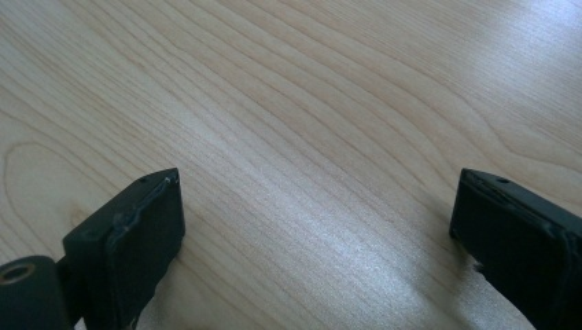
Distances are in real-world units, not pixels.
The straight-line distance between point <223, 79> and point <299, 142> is 4.6 cm.
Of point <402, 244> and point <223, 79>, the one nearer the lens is point <402, 244>.
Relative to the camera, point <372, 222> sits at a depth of 10.2 cm.
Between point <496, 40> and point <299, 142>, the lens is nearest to point <299, 142>.
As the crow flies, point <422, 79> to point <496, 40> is 4.7 cm.
